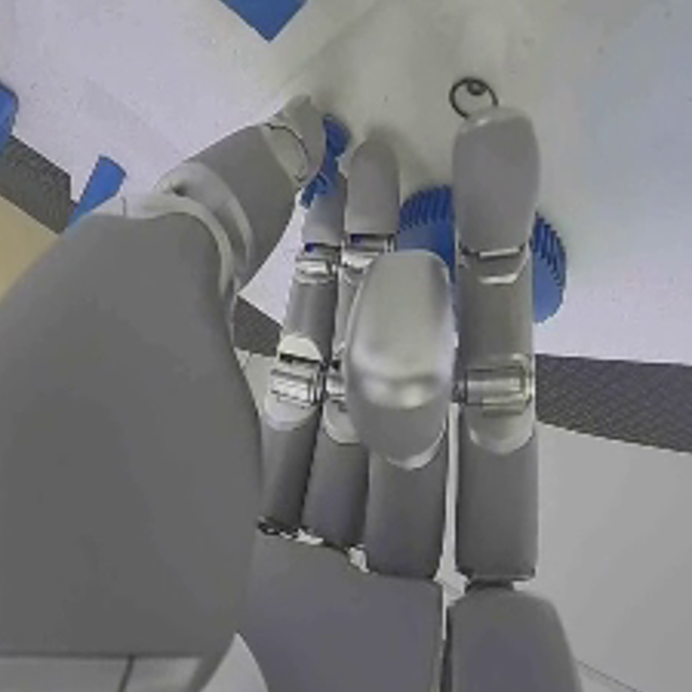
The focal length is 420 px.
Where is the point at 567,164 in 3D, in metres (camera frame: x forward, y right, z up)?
(0.096, 0.056, 0.033)

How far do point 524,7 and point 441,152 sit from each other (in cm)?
4.2

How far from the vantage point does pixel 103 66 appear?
0.12 m

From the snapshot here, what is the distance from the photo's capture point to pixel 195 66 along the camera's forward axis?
10.5 cm

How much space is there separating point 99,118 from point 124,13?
0.07 meters

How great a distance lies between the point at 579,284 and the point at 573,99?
66mm

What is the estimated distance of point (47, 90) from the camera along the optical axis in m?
0.15

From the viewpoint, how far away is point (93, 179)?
0.522 feet

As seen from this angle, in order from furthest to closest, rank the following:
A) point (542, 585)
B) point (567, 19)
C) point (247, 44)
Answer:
1. point (542, 585)
2. point (247, 44)
3. point (567, 19)

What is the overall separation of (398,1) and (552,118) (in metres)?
0.04

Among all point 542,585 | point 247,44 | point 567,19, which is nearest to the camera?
point 567,19

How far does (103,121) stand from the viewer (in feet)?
0.49

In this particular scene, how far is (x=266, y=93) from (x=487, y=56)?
59 millimetres

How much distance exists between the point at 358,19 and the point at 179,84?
0.07 meters

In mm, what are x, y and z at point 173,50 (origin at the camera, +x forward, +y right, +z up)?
(102, -47, 69)

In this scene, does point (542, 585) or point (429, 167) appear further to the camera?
point (542, 585)

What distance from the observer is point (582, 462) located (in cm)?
81.0

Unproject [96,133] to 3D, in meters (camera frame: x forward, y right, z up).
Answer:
(0.158, -0.112, 0.079)

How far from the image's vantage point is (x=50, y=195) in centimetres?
34.0

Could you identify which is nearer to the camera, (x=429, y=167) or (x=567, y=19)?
(x=567, y=19)

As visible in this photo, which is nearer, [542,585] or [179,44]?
[179,44]

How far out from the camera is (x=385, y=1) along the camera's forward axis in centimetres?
7.5

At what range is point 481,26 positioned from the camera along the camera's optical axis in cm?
7.4
